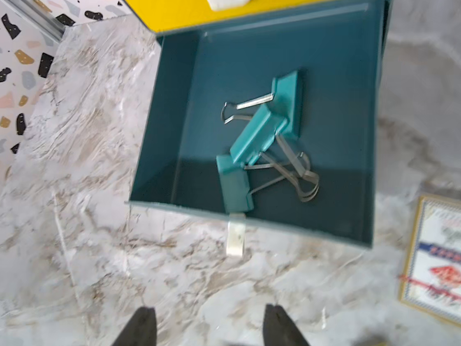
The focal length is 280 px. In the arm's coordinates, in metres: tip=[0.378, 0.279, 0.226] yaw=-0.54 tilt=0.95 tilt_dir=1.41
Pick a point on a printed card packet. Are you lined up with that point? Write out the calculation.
Printed card packet: pixel (454, 264)
Where the gripper would land if lowered straight down: (312, 299)
Error right in the image ≈ 0.114 m
Error up in the image ≈ 0.026 m
Image right, in the arm's axes = (cos(yaw), sin(yaw)) = (cos(-0.54), sin(-0.54)) = (0.858, -0.514)
Image up, in the arm's axes = (-sin(yaw), cos(yaw)) = (0.514, 0.858)
Move = error right × image right + error up × image up = 0.114 × (0.858, -0.514) + 0.026 × (0.514, 0.858) = (0.111, -0.036) m
New position = tip + move = (0.378, 0.279) + (0.111, -0.036) = (0.489, 0.243) m
Distance to move = √(0.111² + (-0.036)²) = 0.117 m
Lined up (within 0.02 m)? 0.117 ≥ 0.02, so no
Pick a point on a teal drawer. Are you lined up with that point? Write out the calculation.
Teal drawer: pixel (334, 110)
Where the gripper would land if lowered straight down: (312, 299)
Error right in the image ≈ 0.049 m
Error up in the image ≈ 0.141 m
Image right, in the arm's axes = (cos(yaw), sin(yaw)) = (cos(-0.54), sin(-0.54)) = (0.858, -0.514)
Image up, in the arm's axes = (-sin(yaw), cos(yaw)) = (0.514, 0.858)
Move = error right × image right + error up × image up = 0.049 × (0.858, -0.514) + 0.141 × (0.514, 0.858) = (0.115, 0.096) m
New position = tip + move = (0.378, 0.279) + (0.115, 0.096) = (0.493, 0.375) m
Distance to move = √(0.115² + 0.096²) = 0.150 m
Lined up (within 0.02 m)? 0.150 ≥ 0.02, so no
